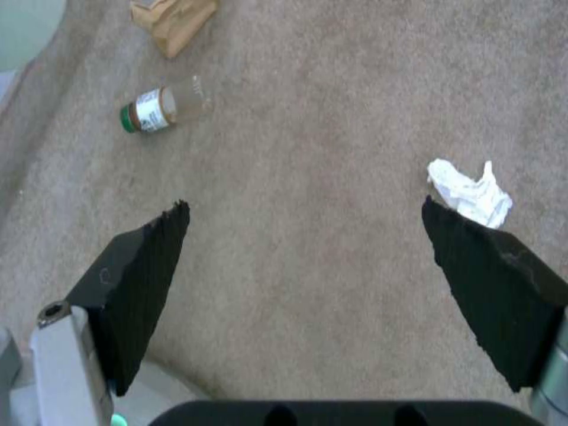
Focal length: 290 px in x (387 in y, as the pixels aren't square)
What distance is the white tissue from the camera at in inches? 16.1 inches
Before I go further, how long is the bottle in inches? 6.6 inches
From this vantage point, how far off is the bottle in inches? 20.4 inches
